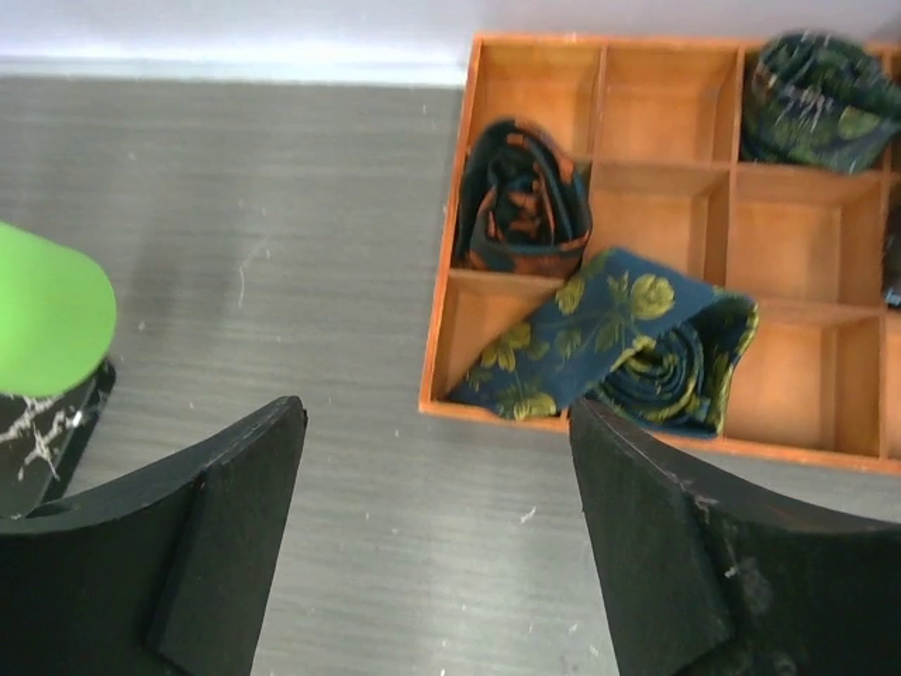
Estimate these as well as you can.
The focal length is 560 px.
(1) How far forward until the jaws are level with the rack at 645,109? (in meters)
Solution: About 0.301 meters.
